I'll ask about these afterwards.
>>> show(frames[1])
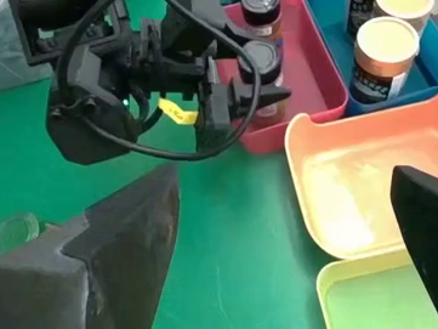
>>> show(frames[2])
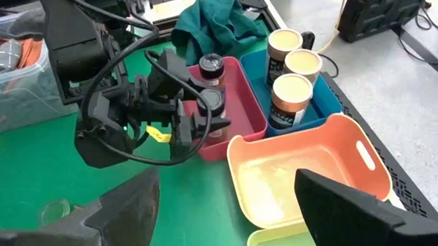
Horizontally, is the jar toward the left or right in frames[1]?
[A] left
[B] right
B
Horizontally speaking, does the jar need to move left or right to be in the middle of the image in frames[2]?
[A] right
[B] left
B
